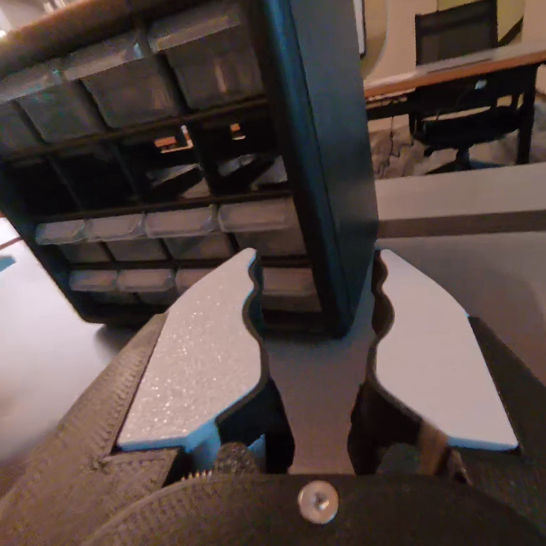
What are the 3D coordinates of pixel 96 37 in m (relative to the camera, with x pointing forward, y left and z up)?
(0.176, 0.083, 0.114)

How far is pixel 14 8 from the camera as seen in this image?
15.548 ft

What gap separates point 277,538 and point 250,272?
7.7 cm

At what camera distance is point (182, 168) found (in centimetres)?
25.4

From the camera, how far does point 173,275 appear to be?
26.3 cm

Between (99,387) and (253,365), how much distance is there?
3.3 cm

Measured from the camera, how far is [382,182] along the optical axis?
485 millimetres

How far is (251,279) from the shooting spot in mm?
109

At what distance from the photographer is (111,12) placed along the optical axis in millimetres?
161

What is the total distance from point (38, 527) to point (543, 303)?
10.49 inches

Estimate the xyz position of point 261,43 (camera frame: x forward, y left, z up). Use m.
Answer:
(0.143, 0.003, 0.097)

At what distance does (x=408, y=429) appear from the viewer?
0.064 metres

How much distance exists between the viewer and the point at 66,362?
313 mm

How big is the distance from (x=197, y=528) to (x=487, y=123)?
2059 mm

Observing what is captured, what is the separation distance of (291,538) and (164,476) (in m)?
0.025

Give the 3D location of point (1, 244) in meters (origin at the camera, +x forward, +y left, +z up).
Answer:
(0.723, 0.512, 0.055)

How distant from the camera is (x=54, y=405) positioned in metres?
0.268

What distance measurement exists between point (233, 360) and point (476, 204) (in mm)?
374
